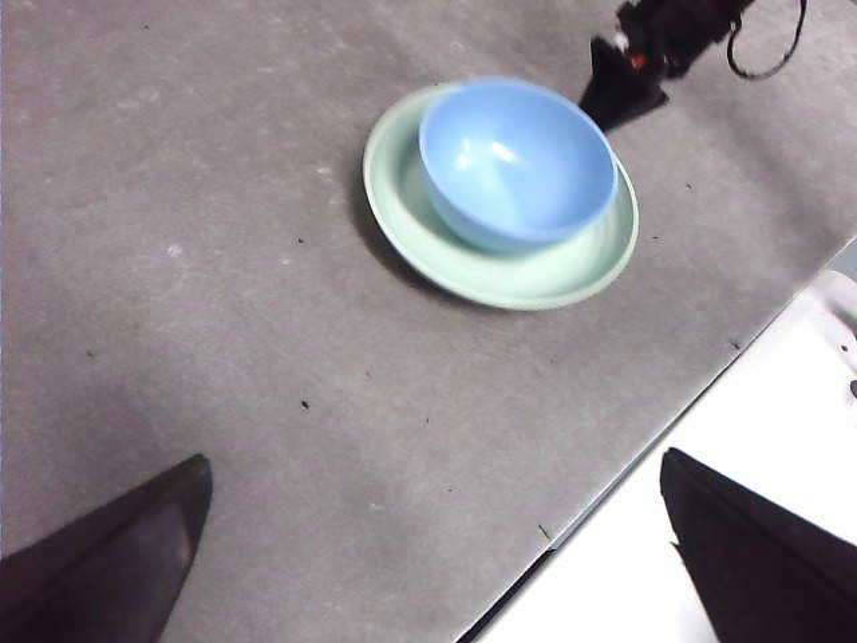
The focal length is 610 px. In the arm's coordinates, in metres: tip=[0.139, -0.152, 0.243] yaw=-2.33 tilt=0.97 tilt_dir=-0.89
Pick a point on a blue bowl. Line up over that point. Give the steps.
Blue bowl: at (516, 160)
Going straight down, the gripper lands at: (356, 632)
Offset right in the image ~ 0.097 m
Offset up in the image ~ 0.328 m
Image right, in the arm's axes = (cos(yaw), sin(yaw)) = (cos(-2.33), sin(-2.33)) = (-0.688, -0.725)
Image up, in the arm's axes = (-sin(yaw), cos(yaw)) = (0.725, -0.688)
Move = offset right * image right + offset up * image up = 0.097 * (-0.688, -0.725) + 0.328 * (0.725, -0.688) = (0.171, -0.296) m
New position = tip + move = (0.139, -0.152) + (0.171, -0.296) = (0.310, -0.448) m
Distance to move = sqrt(0.171**2 + (-0.296)**2) = 0.342 m
Lined up before the move (within 0.02 m)? 0.342 >= 0.02, so no
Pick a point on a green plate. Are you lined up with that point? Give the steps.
Green plate: at (530, 279)
Going straight down, the gripper lands at: (356, 632)
Offset right in the image ~ 0.108 m
Offset up in the image ~ 0.231 m
Image right, in the arm's axes = (cos(yaw), sin(yaw)) = (cos(-2.33), sin(-2.33)) = (-0.688, -0.725)
Image up, in the arm's axes = (-sin(yaw), cos(yaw)) = (0.725, -0.688)
Move = offset right * image right + offset up * image up = 0.108 * (-0.688, -0.725) + 0.231 * (0.725, -0.688) = (0.093, -0.237) m
New position = tip + move = (0.139, -0.152) + (0.093, -0.237) = (0.232, -0.389) m
Distance to move = sqrt(0.093**2 + (-0.237)**2) = 0.255 m
Lined up (within 0.02 m)? 0.255 >= 0.02, so no
